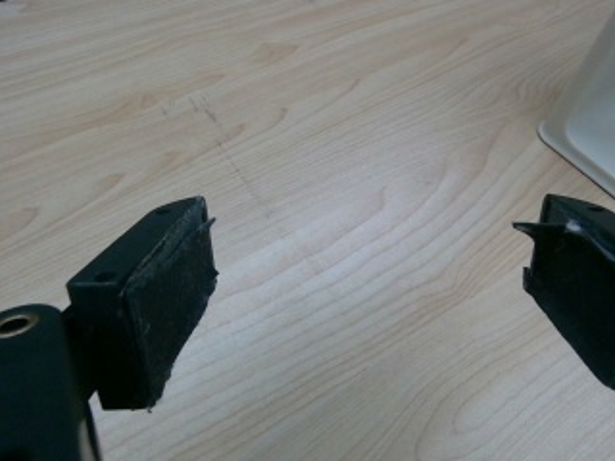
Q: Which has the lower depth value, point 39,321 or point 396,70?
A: Point 39,321
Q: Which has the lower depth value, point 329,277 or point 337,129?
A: Point 329,277
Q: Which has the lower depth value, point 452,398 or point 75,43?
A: Point 452,398
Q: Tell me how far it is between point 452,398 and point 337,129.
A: 0.184 m
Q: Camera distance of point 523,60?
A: 0.333 m
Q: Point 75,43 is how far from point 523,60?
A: 0.363 m
